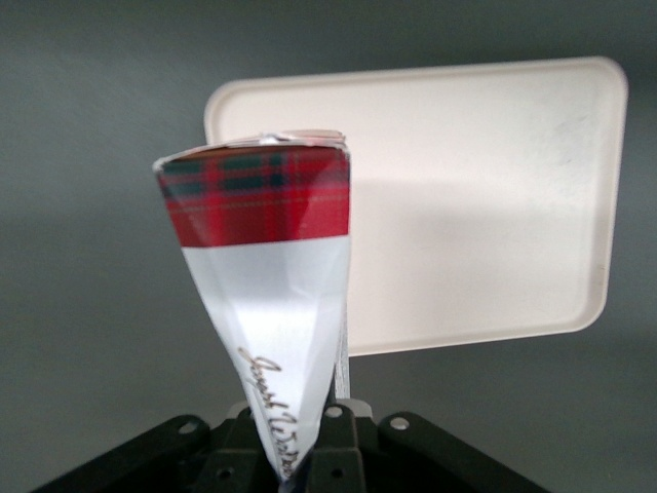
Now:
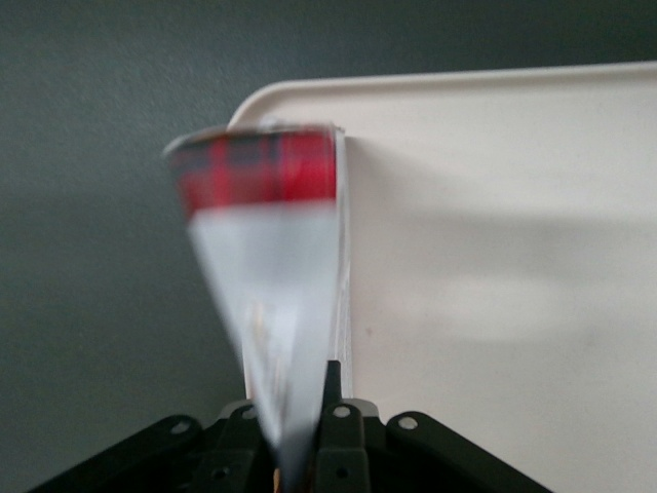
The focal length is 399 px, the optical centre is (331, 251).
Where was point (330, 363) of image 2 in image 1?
on the gripper
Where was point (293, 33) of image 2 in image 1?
[241, 57]
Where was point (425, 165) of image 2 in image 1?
[321, 130]
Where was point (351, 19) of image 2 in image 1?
[274, 49]
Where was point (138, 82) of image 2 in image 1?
[150, 86]
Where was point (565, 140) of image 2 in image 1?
[395, 113]
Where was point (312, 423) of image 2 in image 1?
moved
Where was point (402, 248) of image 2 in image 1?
hidden
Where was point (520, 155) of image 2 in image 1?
[372, 123]
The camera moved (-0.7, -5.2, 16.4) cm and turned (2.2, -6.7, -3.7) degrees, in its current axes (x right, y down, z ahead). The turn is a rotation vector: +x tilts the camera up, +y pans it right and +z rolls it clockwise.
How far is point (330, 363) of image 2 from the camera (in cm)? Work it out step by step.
Same point in image 1: it moves with the camera, so can't triangulate
Depth ≈ 15.5 cm
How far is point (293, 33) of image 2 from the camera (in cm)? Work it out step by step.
Same point in image 1: (241, 57)
Lens distortion: small
Corrected for the turn = (241, 57) rotated by (-2.2, 6.7, 3.7) degrees = (302, 75)
Parallax in y = 75 − 33 = 42 px
Pixels from centre = 75 − 251 = -176 px
Depth = (focal length × move down − pixels from centre × move ahead) / parallax = (399 × (-5.2) − (-176) × 16.4) / 42 = (-2074.8 − (-2886.4)) / 42 = 811.6 / 42 = 19.3 cm
